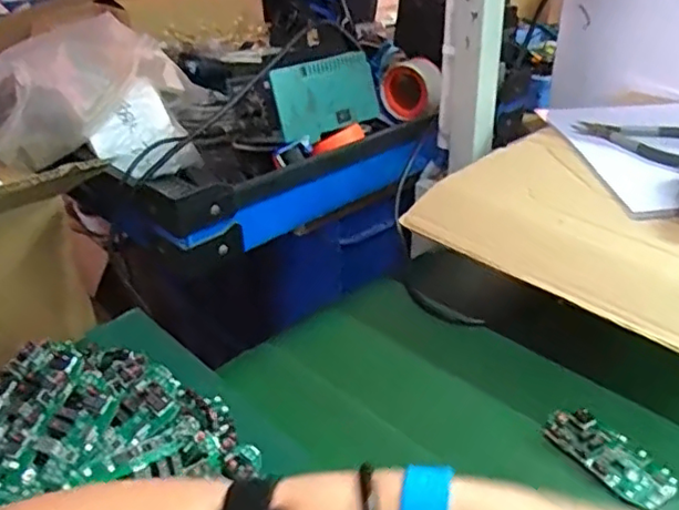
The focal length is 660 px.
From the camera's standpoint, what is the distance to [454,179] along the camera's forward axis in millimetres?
659

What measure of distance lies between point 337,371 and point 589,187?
0.298 metres

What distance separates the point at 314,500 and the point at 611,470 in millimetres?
271

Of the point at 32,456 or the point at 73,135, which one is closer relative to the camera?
the point at 32,456

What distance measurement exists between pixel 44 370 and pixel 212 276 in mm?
764

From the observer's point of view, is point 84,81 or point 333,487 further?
point 84,81

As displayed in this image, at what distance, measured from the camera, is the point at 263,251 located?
1.159m

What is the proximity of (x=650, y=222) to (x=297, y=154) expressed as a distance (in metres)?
0.363

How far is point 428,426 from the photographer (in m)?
0.614

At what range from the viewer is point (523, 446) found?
0.589 metres

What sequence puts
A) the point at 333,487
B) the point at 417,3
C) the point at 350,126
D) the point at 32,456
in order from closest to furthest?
the point at 333,487 → the point at 32,456 → the point at 350,126 → the point at 417,3

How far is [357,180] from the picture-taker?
78.5cm

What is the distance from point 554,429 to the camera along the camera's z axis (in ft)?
1.586

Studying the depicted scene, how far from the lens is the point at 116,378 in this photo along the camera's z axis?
0.444 meters

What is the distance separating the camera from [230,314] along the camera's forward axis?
1.236 metres

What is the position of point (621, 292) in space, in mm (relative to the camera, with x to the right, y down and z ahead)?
(227, 30, 520)

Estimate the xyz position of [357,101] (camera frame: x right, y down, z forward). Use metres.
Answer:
(0.021, -0.183, 0.786)

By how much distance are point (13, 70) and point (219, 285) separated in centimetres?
61.5

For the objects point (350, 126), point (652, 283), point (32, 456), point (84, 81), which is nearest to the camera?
point (32, 456)

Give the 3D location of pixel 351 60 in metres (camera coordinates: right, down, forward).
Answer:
(0.015, -0.229, 0.773)

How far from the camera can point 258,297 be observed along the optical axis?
3.987 ft

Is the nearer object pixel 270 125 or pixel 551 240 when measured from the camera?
pixel 551 240

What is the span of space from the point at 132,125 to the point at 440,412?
18.13 inches
